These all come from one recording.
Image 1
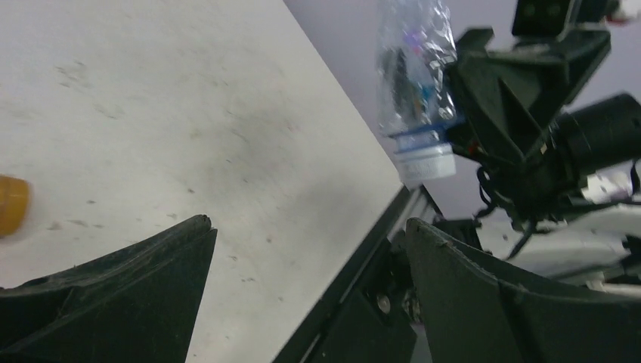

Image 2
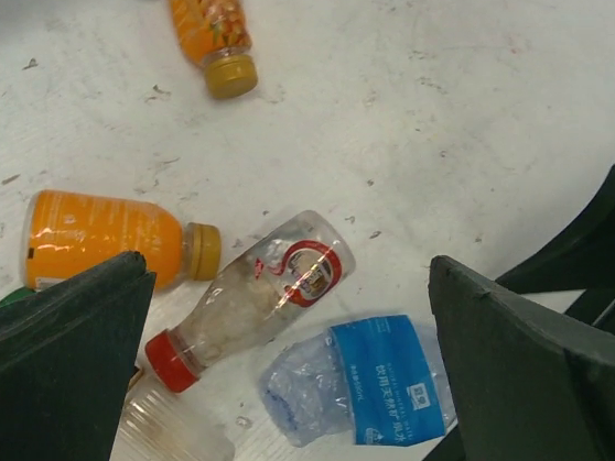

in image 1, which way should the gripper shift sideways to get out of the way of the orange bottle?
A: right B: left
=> A
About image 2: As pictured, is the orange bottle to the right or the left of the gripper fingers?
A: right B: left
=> B
